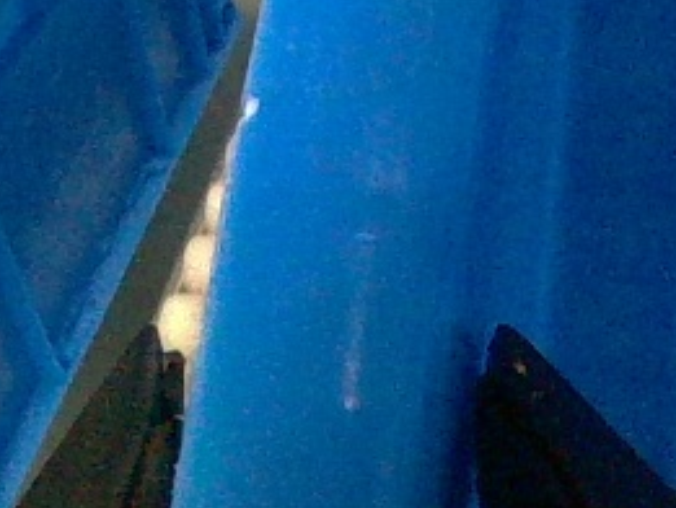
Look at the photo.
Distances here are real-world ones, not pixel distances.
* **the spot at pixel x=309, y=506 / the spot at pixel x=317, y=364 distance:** 1 centimetre
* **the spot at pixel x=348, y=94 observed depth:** 8 centimetres
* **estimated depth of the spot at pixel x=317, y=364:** 8 centimetres
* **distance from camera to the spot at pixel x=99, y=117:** 44 centimetres
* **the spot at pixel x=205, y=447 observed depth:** 8 centimetres
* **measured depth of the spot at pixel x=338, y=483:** 8 centimetres
